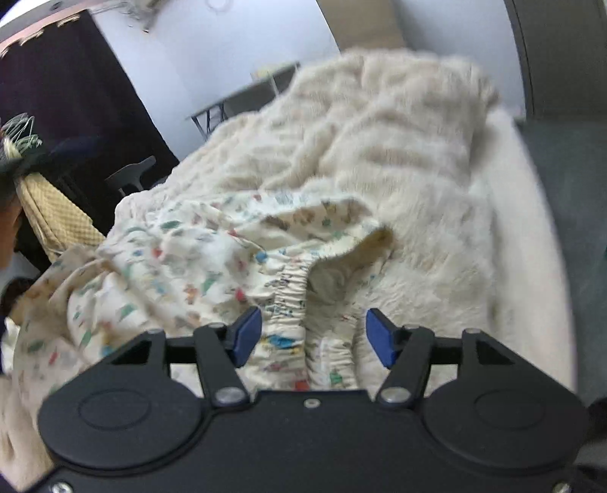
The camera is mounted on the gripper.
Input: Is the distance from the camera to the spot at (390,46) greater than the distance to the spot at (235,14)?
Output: no
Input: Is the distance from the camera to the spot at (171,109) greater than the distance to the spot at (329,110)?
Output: yes
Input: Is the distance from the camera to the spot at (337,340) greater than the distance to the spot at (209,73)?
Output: no
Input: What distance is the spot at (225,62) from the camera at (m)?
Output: approximately 2.01 m
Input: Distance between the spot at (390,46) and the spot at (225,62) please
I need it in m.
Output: approximately 1.55 m
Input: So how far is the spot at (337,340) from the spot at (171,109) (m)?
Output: approximately 2.84 m
